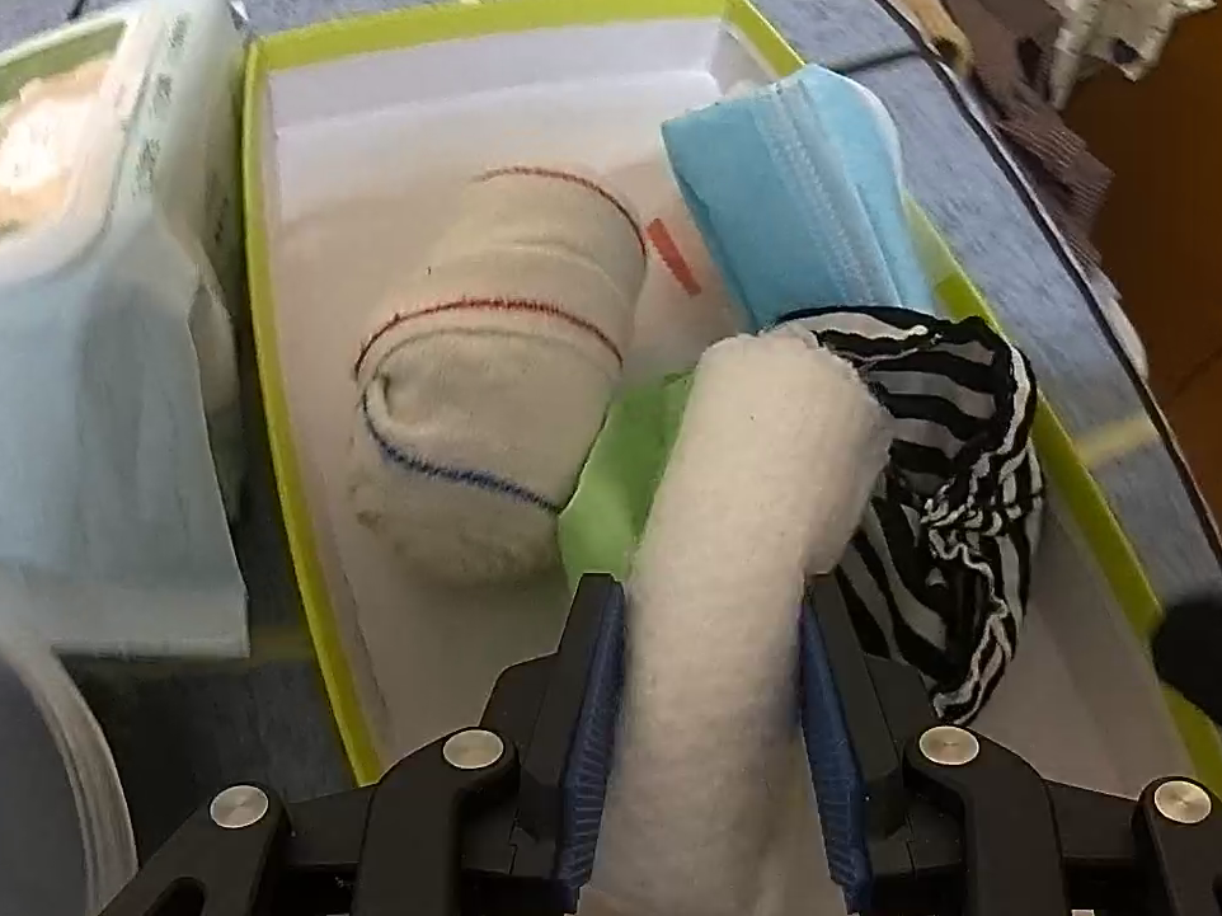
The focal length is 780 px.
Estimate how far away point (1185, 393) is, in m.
0.856
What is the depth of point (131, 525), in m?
0.100
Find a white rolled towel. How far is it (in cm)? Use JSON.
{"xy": [751, 564], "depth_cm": 11.2}
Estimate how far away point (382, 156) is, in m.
0.200
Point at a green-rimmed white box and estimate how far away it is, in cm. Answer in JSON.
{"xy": [476, 80], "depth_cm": 21.4}
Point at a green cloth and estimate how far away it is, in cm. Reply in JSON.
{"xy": [617, 487], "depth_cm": 12.9}
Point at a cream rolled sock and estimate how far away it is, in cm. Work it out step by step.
Location: (489, 374)
Edge pixels: (372, 325), (608, 414)
Size in the image = √((608 - 372)² + (414 - 325)²) = 252 px
Actual size ≈ 4.4 cm
Depth = focal length × actual size / size in the image = 780 × 4.4 / 252 = 13.6 cm
